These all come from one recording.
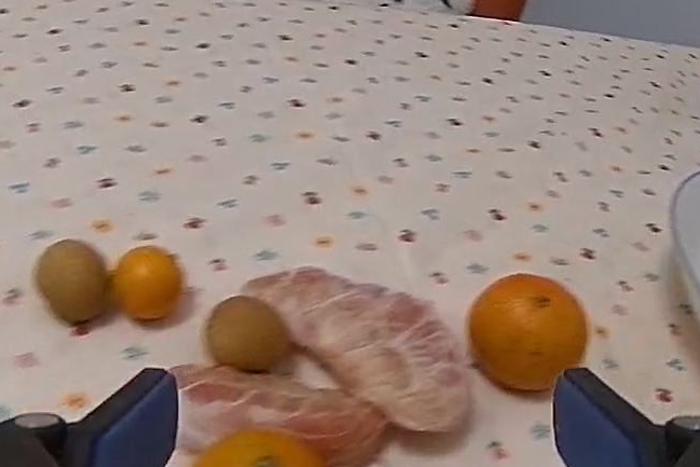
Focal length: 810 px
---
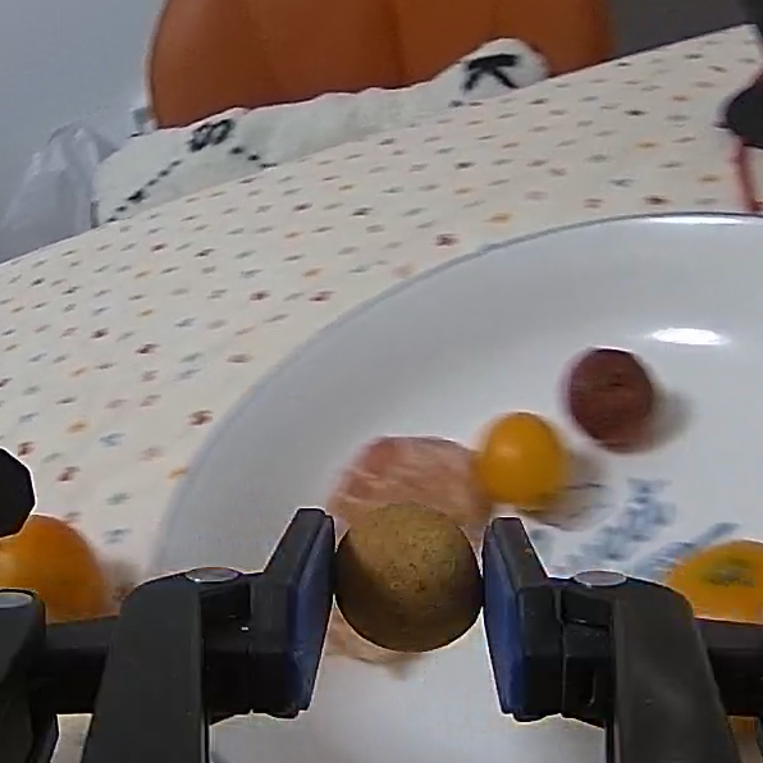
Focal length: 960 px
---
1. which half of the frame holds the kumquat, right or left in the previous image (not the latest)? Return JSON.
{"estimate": "left"}
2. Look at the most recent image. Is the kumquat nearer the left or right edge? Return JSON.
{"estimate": "right"}
